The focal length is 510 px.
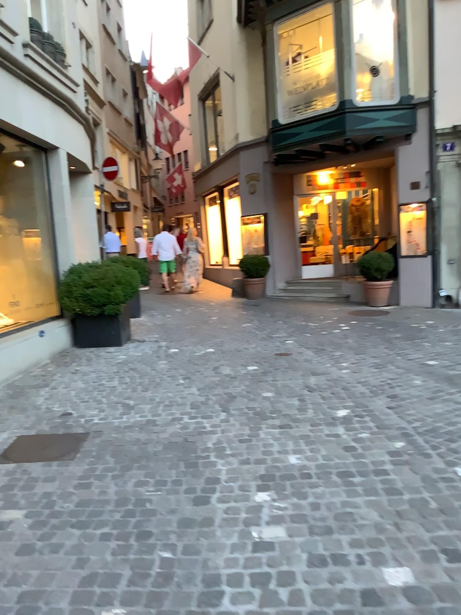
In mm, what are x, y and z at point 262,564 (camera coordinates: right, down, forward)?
(131, 1068, 2066)

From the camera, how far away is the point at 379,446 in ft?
10.5

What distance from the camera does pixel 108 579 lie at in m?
1.99

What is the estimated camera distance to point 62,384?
488cm

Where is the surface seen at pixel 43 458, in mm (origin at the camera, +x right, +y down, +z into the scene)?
(-1176, 997, 3219)

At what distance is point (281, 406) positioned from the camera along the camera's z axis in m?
4.13

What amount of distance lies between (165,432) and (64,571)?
1.57 metres

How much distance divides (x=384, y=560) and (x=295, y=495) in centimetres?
65

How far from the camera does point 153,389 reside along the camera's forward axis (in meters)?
4.69

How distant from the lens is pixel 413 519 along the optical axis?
2371 millimetres

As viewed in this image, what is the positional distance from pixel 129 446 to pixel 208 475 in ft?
2.31

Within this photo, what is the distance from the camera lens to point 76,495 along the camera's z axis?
2.73 meters

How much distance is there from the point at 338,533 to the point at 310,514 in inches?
8.1

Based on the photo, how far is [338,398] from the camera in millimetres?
4242

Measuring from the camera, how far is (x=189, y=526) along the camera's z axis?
2.40 meters

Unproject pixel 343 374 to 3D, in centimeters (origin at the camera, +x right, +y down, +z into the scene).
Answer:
(111, 72, 499)
